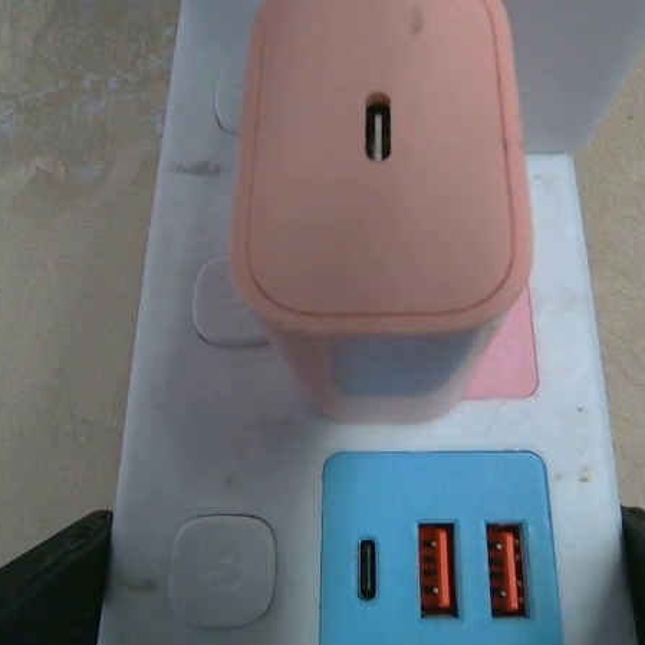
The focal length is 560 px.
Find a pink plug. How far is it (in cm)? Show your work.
Location: (379, 187)
Edge pixels: (233, 211), (529, 211)
Apparent size = 529 - 233 = 296 px
True size: about 2.8 cm
Distance = focal length * true size / apparent size = 560 * 2.8 / 296 = 5.3 cm
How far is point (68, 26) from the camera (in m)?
0.196
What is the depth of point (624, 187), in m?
0.150
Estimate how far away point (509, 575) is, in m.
0.082
